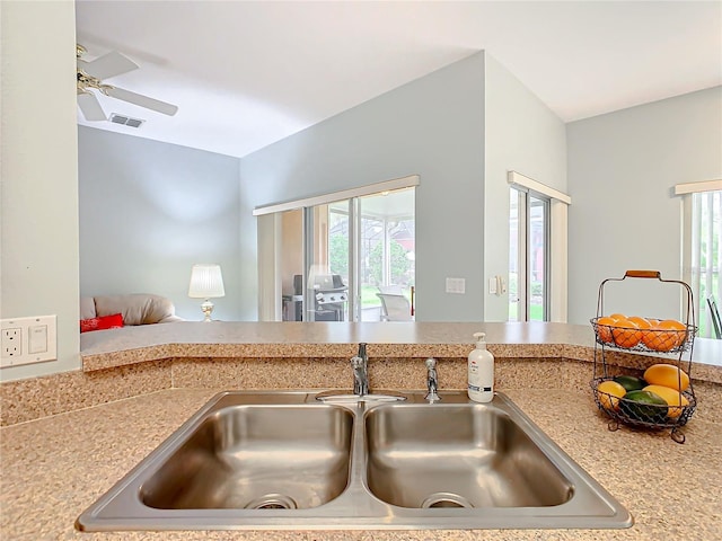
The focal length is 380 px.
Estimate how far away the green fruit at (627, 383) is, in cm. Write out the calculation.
Endpoints: (613, 381), (644, 381)
True size ≈ 6.9 cm
Size in pixels = 644 - 613 = 31 px
Depth = focal length · true size / size in pixels = 380 · 6.9 / 31 = 84.6 cm
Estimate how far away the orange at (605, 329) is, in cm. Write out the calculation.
Endpoints: (605, 316), (605, 343)
True size ≈ 6.4 cm
Size in pixels = 343 - 316 = 27 px
Depth = focal length · true size / size in pixels = 380 · 6.4 / 27 = 90.1 cm
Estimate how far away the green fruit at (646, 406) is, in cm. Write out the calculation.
Endpoints: (621, 401), (667, 413)
True size ≈ 9.9 cm
Size in pixels = √((667 - 621)² + (413 - 401)²) = 48 px
Depth = focal length · true size / size in pixels = 380 · 9.9 / 48 = 78.4 cm
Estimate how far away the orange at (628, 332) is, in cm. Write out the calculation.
Endpoints: (612, 334), (641, 334)
True size ≈ 6.8 cm
Size in pixels = 641 - 612 = 29 px
Depth = focal length · true size / size in pixels = 380 · 6.8 / 29 = 89.1 cm
